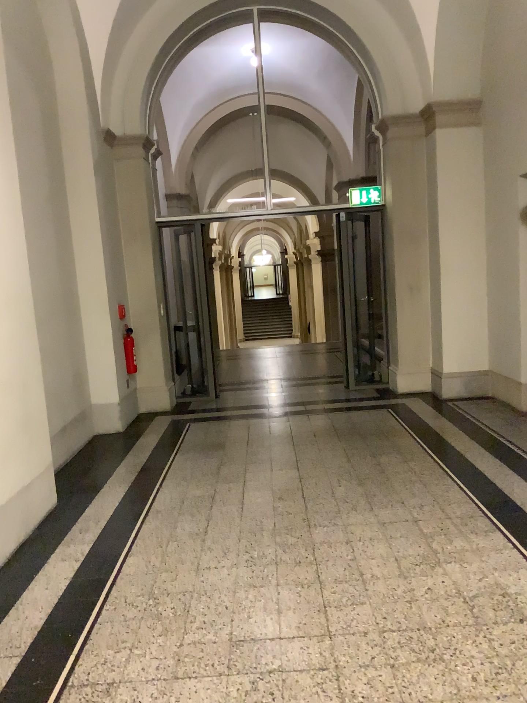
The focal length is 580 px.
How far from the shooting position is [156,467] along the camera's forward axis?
15.0 ft

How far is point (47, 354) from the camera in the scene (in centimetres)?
468

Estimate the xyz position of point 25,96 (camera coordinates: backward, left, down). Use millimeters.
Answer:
(-3988, 1621, -1689)

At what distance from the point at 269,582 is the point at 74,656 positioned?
0.92 metres

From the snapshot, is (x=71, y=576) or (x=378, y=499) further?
(x=378, y=499)

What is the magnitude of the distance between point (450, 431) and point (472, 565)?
88.4 inches

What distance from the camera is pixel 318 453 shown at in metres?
4.67

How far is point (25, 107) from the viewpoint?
396cm

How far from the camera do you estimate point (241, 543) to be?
3.20 m

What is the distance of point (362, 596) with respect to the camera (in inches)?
103

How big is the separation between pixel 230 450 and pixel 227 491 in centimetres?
91

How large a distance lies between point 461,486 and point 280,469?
129cm

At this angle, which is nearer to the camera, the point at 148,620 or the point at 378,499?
the point at 148,620

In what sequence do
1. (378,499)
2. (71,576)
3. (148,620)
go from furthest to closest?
(378,499) → (71,576) → (148,620)

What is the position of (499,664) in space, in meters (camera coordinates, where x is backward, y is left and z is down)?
(-2.11, -0.86, 1.16)

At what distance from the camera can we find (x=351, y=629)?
238 cm

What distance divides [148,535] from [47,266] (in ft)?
8.53

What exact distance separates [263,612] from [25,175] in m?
3.04

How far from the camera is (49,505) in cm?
387

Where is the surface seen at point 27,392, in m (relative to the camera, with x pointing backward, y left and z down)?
(-3.60, 1.45, 0.30)

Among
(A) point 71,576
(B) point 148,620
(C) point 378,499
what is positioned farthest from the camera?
(C) point 378,499

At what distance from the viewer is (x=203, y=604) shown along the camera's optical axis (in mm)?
2633
